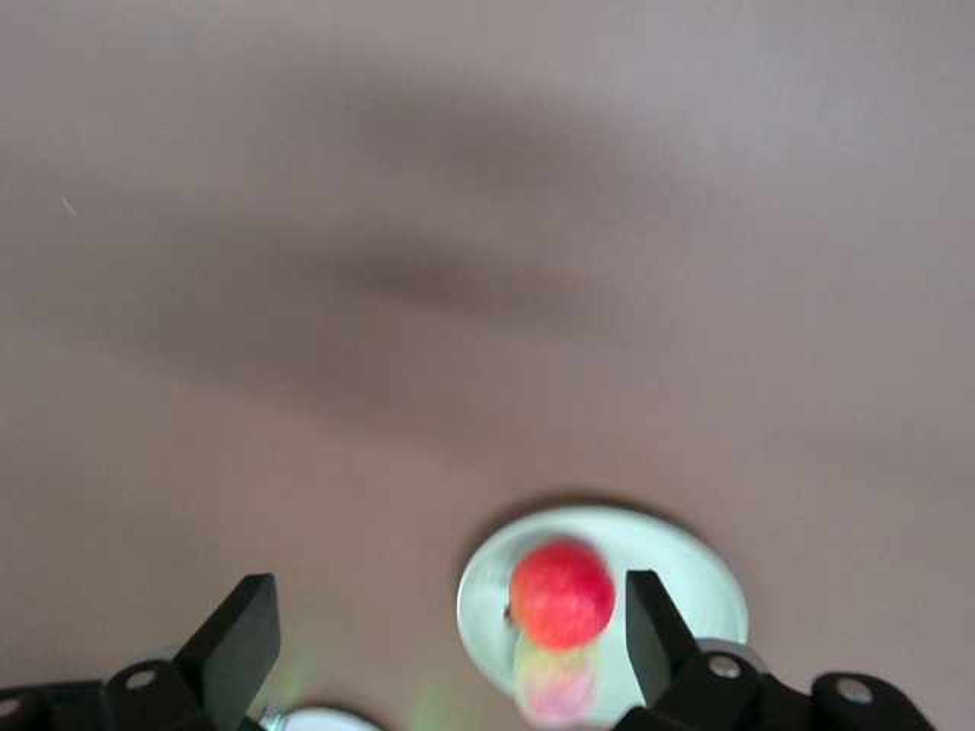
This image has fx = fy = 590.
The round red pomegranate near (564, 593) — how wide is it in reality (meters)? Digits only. 0.076
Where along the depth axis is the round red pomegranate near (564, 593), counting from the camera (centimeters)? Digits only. 42.4
